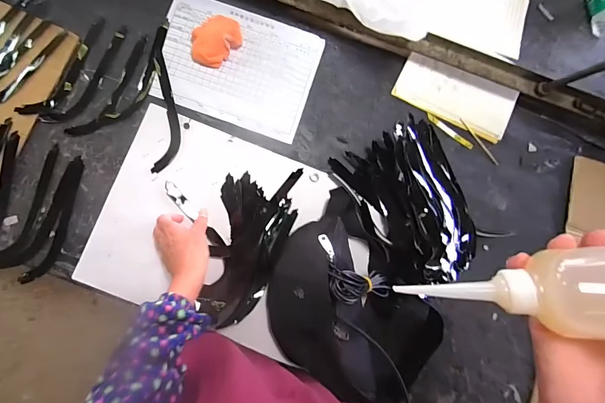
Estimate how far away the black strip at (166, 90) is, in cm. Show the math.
Edge pixels: (167, 24), (166, 167)
True size ≈ 25.2 cm
Apparent size = √((167 − 166)² + (167 − 24)²) = 143 px
Focal length ≈ 340 px
Distance from the camera = focal length × true size / apparent size = 340 × 25.2 / 143 = 59.9 cm
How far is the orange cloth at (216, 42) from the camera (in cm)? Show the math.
Edge pixels: (216, 15), (216, 69)
True size ≈ 9.4 cm
Apparent size = 69 − 15 = 54 px
Distance from the camera = focal length × true size / apparent size = 340 × 9.4 / 54 = 59.2 cm
